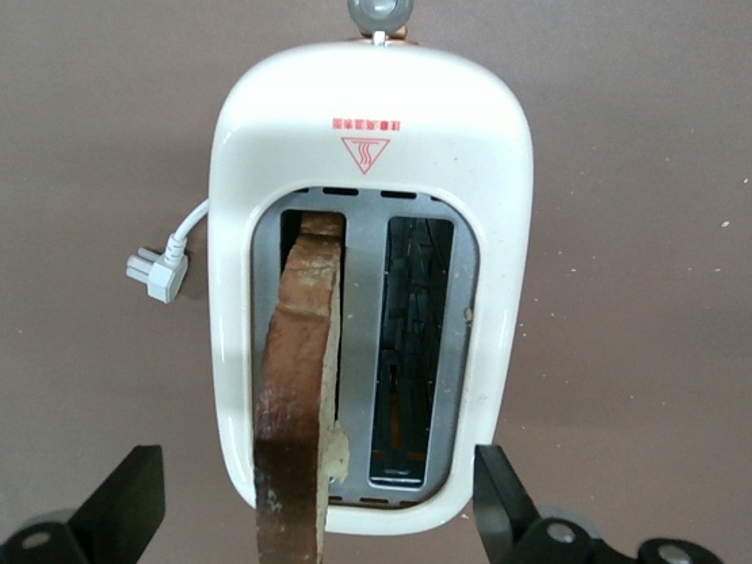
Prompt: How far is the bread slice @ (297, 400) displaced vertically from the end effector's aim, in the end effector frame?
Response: Shift 23 millimetres up to line up.

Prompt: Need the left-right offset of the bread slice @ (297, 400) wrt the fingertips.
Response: I'd say 5 millimetres left.

